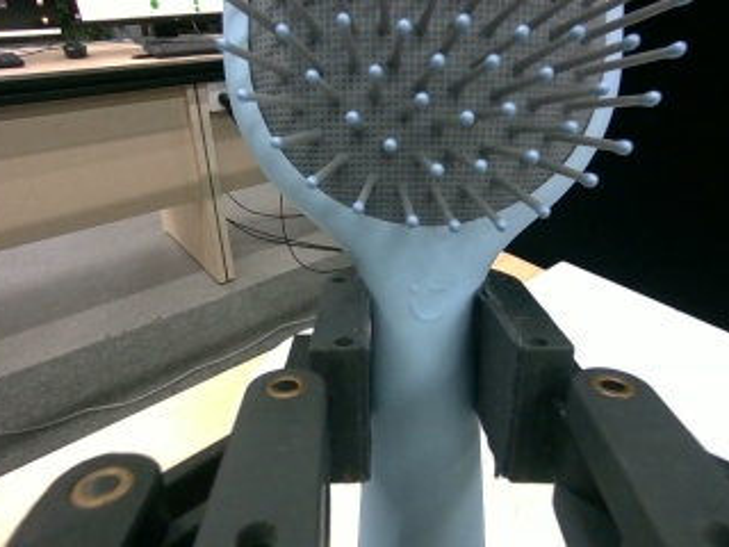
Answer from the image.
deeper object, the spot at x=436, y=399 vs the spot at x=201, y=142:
spot at x=201, y=142
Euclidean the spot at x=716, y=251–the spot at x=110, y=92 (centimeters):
103
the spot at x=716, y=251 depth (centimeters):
69
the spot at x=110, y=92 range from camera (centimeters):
91
